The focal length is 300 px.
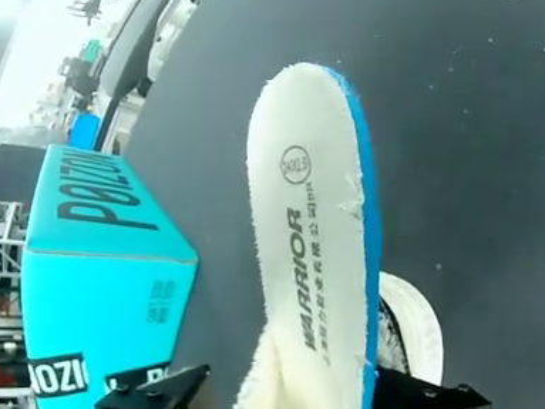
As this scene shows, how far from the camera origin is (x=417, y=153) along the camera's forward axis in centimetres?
14.7

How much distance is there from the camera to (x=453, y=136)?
13.5cm

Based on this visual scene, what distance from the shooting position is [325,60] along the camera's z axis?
211 millimetres

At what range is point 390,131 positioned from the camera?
0.529ft

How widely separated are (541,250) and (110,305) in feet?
0.952

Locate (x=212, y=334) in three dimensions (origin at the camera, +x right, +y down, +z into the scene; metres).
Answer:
(-0.052, 0.108, 0.235)

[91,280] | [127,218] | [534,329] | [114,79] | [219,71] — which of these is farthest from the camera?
[114,79]

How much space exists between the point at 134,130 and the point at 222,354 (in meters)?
0.450

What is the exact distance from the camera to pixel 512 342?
0.298 ft

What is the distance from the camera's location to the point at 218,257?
24.7 centimetres

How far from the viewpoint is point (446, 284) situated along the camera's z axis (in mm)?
122

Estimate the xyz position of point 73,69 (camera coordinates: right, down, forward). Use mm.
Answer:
(-3136, -2335, 3674)

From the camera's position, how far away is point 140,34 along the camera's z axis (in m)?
0.908

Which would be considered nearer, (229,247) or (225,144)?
(229,247)

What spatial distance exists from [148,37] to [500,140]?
1.154 meters

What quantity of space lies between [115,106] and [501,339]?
1.287m

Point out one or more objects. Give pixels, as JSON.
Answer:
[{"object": "shoe", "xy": [414, 328]}, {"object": "white insole", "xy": [305, 242]}]
